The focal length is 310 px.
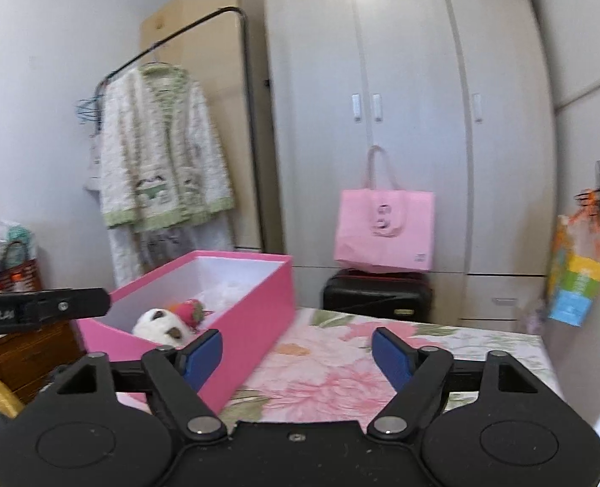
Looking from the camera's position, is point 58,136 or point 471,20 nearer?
point 471,20

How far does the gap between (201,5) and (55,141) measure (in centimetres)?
101.4

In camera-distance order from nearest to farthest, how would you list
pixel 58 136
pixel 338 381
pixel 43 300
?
pixel 43 300, pixel 338 381, pixel 58 136

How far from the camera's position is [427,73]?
35.33 inches

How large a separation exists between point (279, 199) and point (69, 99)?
1228 mm

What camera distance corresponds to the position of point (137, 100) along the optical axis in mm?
944

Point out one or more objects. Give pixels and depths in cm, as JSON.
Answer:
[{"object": "grey wardrobe", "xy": [410, 111], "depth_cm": 95.9}, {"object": "white-and-brown plush", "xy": [163, 323], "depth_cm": 35.1}]

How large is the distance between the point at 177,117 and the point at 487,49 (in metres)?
1.18

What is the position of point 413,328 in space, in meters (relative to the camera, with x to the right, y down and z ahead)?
(0.182, 0.134, 0.467)

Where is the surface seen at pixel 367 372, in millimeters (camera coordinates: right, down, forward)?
(89, 166, 376)

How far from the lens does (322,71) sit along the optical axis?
1018 millimetres

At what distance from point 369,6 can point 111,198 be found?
3.703ft

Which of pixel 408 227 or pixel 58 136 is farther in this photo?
pixel 58 136

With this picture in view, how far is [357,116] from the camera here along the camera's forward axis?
40.32 inches

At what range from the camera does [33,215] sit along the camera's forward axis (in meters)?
1.08

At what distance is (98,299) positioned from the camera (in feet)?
0.50

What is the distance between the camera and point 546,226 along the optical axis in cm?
87.8

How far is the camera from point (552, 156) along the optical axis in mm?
809
